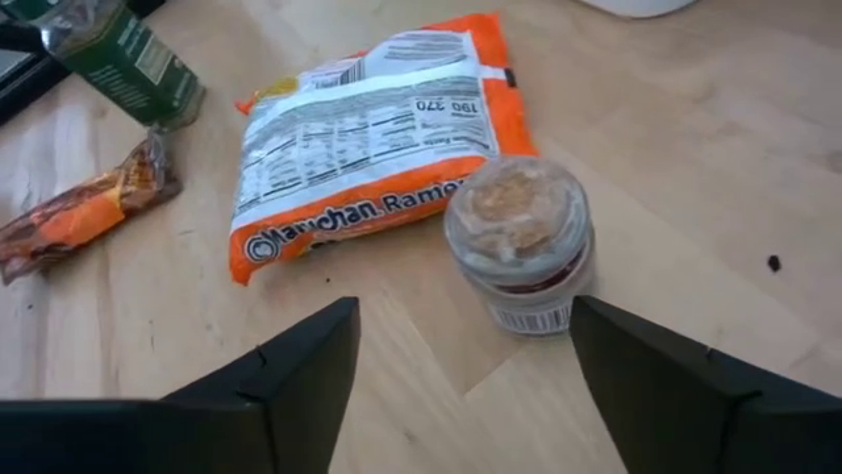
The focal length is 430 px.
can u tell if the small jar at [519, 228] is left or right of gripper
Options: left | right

right

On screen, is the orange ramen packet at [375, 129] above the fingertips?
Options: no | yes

yes

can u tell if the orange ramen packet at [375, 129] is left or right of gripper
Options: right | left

left

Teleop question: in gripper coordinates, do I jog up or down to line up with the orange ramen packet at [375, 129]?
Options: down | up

up

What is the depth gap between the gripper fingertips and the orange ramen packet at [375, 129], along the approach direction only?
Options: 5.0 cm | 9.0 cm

9.0 cm

